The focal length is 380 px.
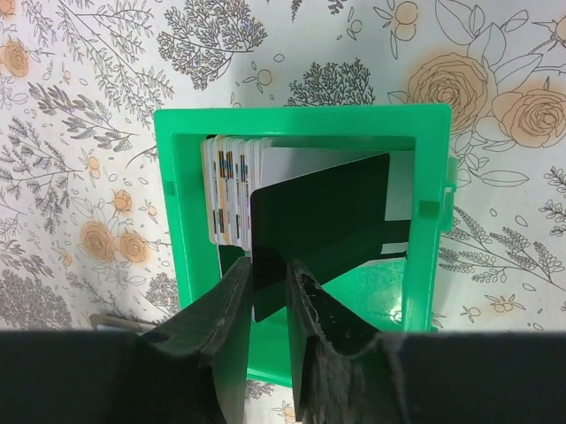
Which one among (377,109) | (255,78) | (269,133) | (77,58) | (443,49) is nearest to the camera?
(377,109)

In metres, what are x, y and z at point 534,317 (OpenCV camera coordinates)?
(0.135, 0.057, 0.206)

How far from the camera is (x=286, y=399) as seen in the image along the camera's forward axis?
0.973 feet

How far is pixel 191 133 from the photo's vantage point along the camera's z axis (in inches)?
6.79

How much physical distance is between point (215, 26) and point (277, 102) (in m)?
0.059

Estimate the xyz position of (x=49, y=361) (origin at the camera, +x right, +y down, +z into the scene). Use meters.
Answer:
(-0.020, 0.013, 0.031)

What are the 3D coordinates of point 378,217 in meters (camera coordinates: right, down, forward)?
(0.042, 0.003, 0.173)

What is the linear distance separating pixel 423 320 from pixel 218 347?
0.113 m

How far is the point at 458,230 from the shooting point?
0.682 feet

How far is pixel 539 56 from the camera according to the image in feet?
0.564

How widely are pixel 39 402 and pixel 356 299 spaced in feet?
0.746

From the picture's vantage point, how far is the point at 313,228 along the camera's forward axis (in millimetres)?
151

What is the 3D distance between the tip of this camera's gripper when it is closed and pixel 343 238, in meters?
0.035

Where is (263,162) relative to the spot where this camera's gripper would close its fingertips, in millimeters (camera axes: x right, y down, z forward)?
(-3, -41, 12)

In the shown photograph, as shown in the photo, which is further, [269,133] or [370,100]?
[370,100]

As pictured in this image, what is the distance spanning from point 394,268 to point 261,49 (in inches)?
5.86

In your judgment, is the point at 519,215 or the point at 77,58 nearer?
the point at 519,215

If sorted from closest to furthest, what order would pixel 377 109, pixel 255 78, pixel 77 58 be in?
1. pixel 377 109
2. pixel 255 78
3. pixel 77 58

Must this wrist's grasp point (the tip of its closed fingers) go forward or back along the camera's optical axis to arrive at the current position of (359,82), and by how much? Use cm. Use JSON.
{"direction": "forward", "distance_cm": 5.6}

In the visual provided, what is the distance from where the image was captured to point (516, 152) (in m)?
0.186

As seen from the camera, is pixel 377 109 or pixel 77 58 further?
pixel 77 58

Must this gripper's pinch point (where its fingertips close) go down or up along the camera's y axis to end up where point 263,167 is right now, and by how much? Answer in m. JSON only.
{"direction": "up", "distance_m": 0.039}

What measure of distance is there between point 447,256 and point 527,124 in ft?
0.252

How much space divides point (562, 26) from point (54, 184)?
0.361 metres

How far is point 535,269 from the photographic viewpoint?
199 millimetres

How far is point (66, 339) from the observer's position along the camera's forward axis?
0.106ft

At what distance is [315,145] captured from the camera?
0.163 meters
